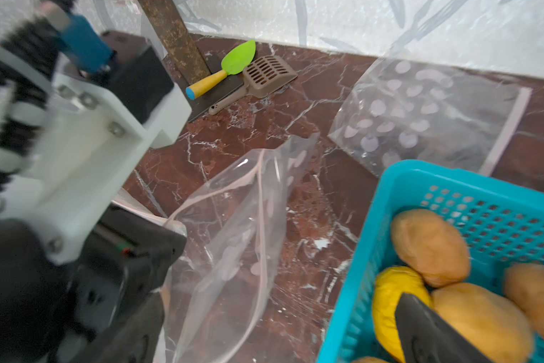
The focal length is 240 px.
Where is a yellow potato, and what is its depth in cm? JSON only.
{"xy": [429, 243], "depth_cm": 25.3}
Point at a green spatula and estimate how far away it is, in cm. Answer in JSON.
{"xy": [241, 56], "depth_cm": 55.7}
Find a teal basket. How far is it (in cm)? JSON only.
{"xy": [518, 224], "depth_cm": 23.8}
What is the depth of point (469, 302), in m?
0.229
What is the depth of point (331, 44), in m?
0.539
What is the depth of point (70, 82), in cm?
9.8
